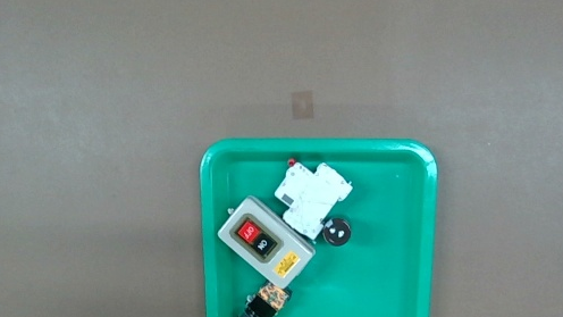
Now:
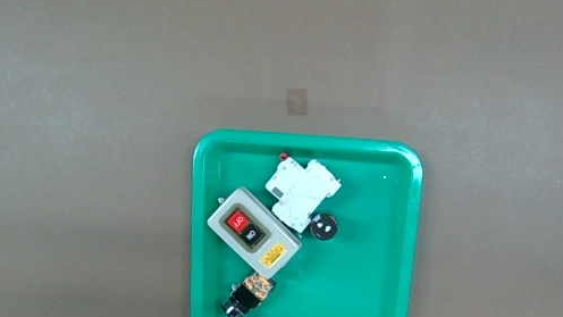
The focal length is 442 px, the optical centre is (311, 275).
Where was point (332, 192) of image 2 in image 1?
[343, 196]
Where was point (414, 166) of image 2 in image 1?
[428, 163]
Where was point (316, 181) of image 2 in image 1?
[326, 185]
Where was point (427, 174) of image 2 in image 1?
[442, 170]
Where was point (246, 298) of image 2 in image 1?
[262, 309]
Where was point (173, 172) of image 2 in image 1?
[181, 185]
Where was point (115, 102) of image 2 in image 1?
[120, 119]
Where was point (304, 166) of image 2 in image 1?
[313, 170]
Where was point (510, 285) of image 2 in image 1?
[537, 281]
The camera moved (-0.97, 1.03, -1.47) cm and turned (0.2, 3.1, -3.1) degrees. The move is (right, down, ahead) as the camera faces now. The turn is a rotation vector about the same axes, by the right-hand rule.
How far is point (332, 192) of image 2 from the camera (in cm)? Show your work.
Same point in image 1: (343, 196)
Lens distortion: small
Without the rotation = (343, 196) rotated by (-0.2, -3.1, 3.1) degrees = (323, 199)
Shift in x = 323 - 332 = -9 px, too small to triangulate
Depth by eye ≈ 49.9 cm
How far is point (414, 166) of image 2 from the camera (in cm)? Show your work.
Same point in image 1: (428, 163)
Lens distortion: small
Without the rotation = (428, 163) rotated by (-0.2, -3.1, 3.1) degrees = (408, 172)
Shift in x = 408 - 414 = -6 px, too small to triangulate
Depth by eye ≈ 49.7 cm
